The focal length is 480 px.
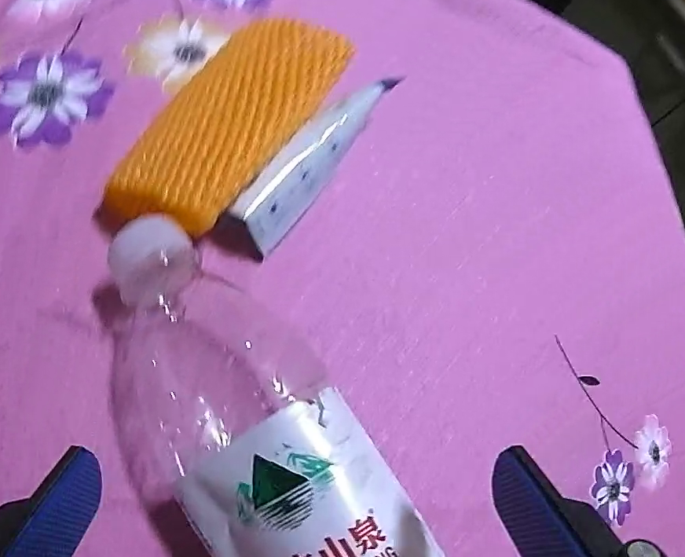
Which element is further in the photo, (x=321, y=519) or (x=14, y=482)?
(x=14, y=482)

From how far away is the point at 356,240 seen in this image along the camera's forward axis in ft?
0.760

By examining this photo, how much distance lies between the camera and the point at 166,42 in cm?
24.1

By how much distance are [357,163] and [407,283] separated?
0.070 metres

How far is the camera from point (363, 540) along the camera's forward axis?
114 mm

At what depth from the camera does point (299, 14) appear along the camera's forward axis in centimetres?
28.9

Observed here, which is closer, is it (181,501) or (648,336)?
(181,501)

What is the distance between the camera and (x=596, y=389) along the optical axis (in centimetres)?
26.2

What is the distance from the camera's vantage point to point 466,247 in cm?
25.9

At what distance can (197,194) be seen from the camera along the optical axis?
173 millimetres

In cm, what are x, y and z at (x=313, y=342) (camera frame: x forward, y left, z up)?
(20.3, 1.2, -2.7)

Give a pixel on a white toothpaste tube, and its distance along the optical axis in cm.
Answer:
(316,159), 21.1 cm

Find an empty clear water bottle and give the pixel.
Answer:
(276, 473)

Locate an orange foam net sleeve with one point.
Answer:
(233, 119)

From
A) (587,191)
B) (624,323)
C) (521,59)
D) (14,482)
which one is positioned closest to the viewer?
(14,482)

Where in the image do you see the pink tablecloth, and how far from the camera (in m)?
(457, 276), 0.248 m

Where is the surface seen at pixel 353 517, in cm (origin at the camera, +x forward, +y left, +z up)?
(11.6, -0.4, -6.2)

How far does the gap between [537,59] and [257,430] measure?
0.408m

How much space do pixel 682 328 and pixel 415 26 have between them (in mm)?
322

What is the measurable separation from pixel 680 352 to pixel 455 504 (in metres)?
0.259

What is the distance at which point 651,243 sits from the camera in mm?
354
